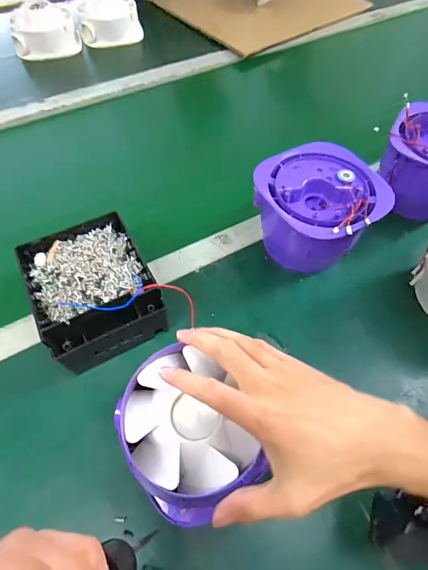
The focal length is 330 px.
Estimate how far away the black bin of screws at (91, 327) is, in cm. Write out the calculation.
Edges: (69, 227), (115, 357)
True size ~ 15.6 cm
Size in the image = sqrt((115 - 69)**2 + (357 - 227)**2) = 138 px
Depth = focal length * true size / size in the image = 330 * 15.6 / 138 = 37.3 cm
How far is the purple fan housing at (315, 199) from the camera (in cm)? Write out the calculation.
Edges: (254, 201), (395, 201)
True size ~ 18.0 cm
Size in the image = 395 - 254 = 141 px
Depth = focal length * true size / size in the image = 330 * 18.0 / 141 = 42.1 cm
